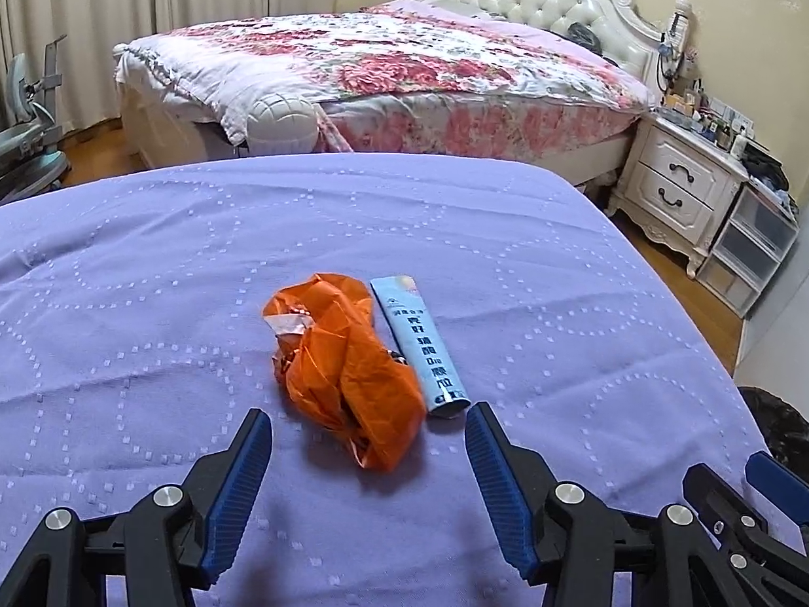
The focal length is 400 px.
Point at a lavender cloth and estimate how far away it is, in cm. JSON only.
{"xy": [65, 347], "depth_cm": 16.7}
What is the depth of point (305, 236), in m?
0.241
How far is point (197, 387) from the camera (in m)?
0.161
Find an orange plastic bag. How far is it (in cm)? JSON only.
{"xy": [334, 368], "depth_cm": 12.9}
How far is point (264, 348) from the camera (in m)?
0.179
